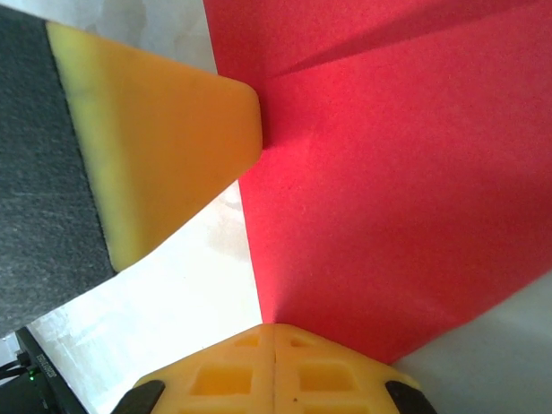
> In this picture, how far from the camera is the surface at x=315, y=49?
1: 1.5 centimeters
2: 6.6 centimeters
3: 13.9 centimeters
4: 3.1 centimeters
2
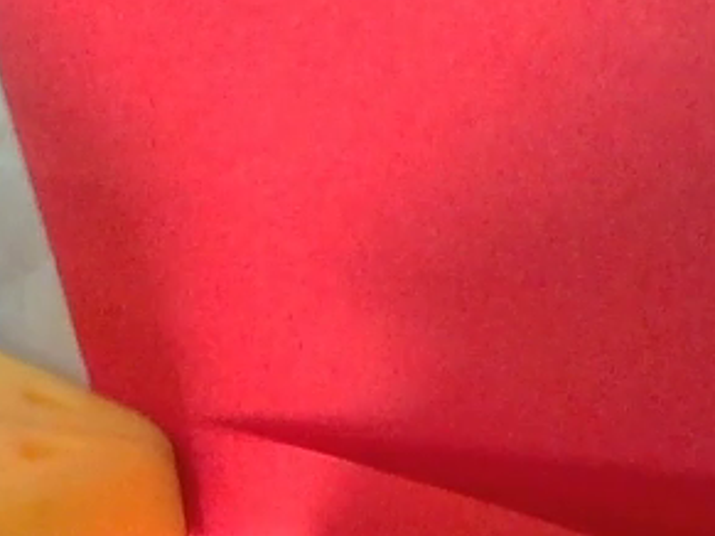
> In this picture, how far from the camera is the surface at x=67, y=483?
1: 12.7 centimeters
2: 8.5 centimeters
2
